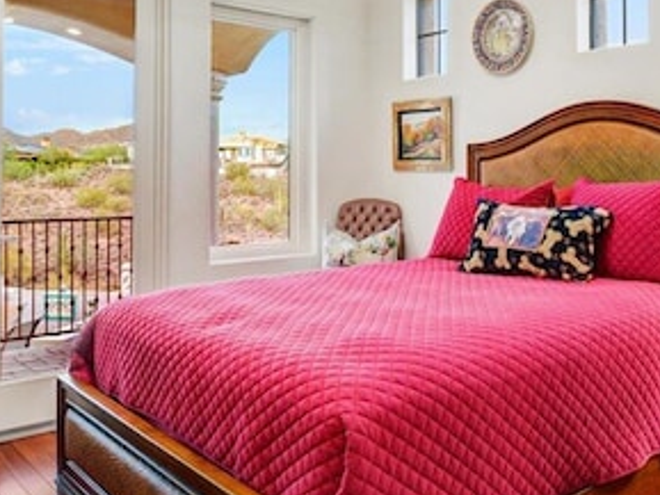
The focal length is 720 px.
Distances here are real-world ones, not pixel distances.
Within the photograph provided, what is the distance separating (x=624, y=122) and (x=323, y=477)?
2378mm

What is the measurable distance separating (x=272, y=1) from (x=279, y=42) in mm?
290

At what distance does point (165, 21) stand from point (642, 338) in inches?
115

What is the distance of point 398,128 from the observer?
14.6ft

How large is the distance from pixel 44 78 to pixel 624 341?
298cm

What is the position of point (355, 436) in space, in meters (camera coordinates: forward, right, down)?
(1.37, 0.05, 0.34)

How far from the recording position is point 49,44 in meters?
3.63

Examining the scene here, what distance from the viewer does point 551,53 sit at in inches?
137

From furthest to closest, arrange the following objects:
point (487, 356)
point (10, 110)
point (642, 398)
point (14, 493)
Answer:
point (10, 110)
point (14, 493)
point (642, 398)
point (487, 356)

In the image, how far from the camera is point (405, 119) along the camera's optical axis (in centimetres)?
438

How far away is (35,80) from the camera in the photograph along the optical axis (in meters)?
3.59

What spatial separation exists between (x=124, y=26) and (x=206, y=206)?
3.42ft

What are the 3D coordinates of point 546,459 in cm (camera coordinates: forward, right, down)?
(171, 51, 49)

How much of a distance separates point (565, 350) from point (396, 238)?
2559 mm

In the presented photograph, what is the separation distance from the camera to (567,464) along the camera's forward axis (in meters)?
1.76

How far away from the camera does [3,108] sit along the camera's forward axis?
349 cm

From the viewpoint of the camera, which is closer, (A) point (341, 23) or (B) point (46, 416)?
(B) point (46, 416)

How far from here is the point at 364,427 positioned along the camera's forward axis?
1.38 metres

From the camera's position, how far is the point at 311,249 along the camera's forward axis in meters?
4.59

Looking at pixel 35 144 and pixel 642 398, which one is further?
pixel 35 144

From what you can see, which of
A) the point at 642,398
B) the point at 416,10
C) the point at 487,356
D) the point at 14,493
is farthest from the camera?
the point at 416,10

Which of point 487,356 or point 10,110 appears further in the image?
point 10,110

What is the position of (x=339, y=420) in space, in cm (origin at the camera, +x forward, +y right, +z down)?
(139, 2, 32)
